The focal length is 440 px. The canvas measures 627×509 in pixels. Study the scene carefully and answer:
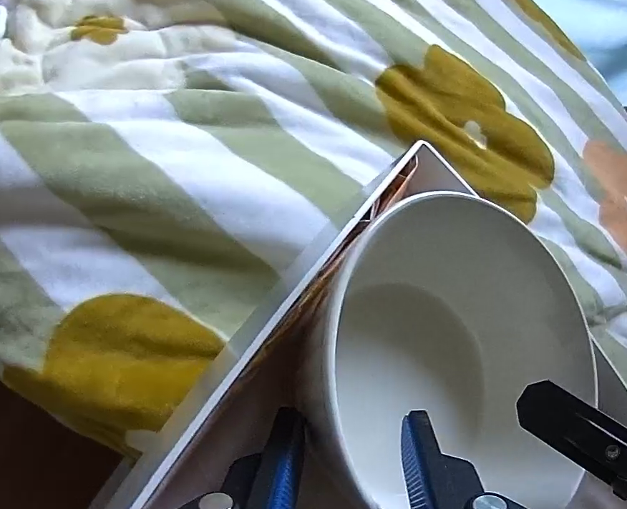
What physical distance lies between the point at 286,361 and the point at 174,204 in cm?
21.5

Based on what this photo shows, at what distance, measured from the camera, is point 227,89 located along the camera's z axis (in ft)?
1.247

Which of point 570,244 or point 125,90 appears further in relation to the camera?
point 570,244

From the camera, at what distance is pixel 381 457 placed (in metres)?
0.133

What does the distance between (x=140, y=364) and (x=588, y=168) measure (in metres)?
0.703

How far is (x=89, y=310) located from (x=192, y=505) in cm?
26.3

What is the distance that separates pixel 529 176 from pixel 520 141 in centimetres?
5.1

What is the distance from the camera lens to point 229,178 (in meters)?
0.336

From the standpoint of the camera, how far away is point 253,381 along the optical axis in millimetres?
129

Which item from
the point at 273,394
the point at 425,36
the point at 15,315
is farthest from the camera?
the point at 425,36

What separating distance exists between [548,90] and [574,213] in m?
0.237

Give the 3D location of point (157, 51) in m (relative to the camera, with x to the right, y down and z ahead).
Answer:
(-0.155, -0.203, 0.381)

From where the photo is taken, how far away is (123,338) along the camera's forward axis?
0.300 meters

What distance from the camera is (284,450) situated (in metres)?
0.093

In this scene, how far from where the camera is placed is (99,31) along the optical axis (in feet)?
1.193

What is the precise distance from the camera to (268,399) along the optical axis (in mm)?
130

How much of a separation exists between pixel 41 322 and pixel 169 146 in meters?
0.165

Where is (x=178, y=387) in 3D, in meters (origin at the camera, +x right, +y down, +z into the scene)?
(-0.103, 0.097, 0.307)

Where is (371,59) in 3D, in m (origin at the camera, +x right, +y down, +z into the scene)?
(0.060, -0.222, 0.460)

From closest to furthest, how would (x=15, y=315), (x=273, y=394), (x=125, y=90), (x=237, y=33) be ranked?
(x=273, y=394), (x=15, y=315), (x=125, y=90), (x=237, y=33)

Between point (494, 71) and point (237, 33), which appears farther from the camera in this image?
point (494, 71)

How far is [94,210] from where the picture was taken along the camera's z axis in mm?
297

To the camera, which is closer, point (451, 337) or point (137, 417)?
point (451, 337)
